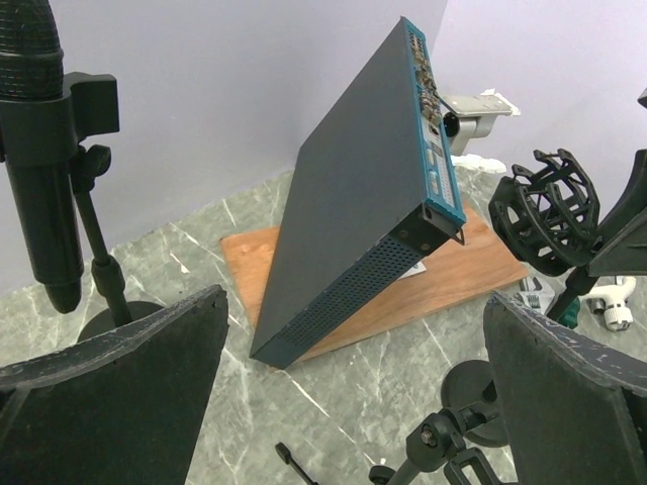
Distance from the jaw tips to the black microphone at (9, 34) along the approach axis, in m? About 0.148 metres
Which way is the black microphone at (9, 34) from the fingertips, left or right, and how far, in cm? Left: 18.8 centimetres
